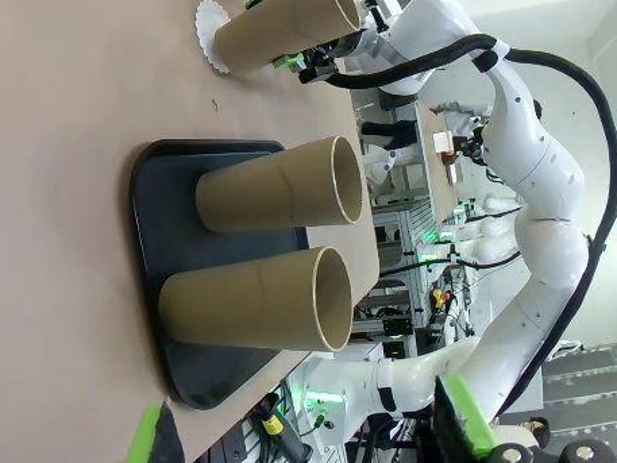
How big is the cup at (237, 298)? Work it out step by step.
Actual size ≈ 16.9 cm
Edges: (159, 298), (350, 298)
Size in pixels = 350 - 159 = 191 px
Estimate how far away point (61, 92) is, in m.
0.34
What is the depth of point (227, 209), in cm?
47.9
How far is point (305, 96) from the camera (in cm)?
84.3
